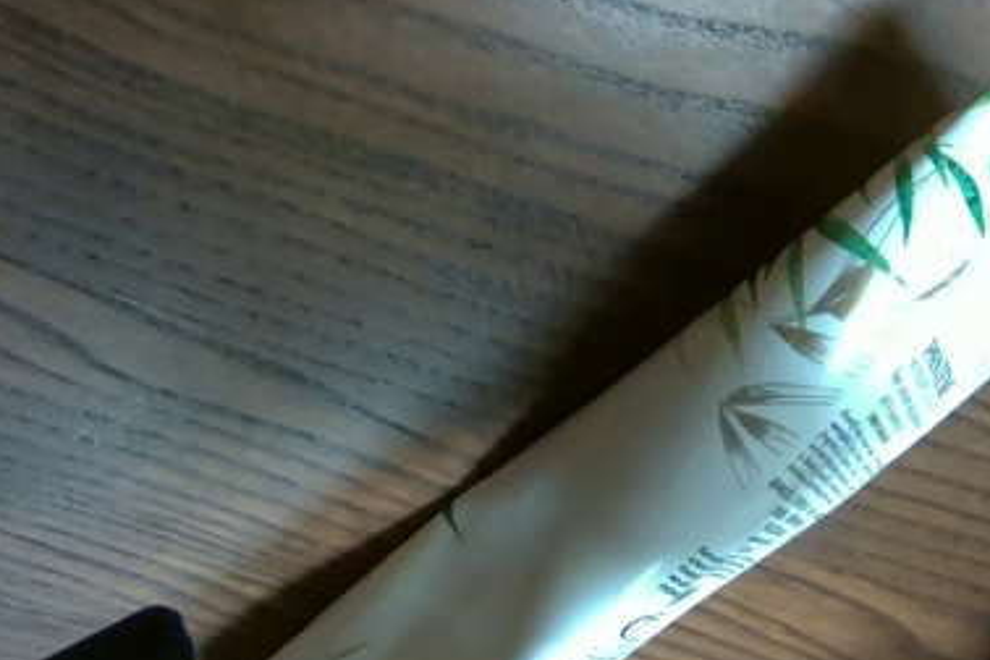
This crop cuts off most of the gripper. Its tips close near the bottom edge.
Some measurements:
the packet at [813, 375] depth along approach from the fingertips	0.043 metres
sideways alignment to the packet at [813, 375]	right: 0.029 metres
in-hand camera vertical offset from the gripper's centerline to the packet at [813, 375]	up: 0.013 metres
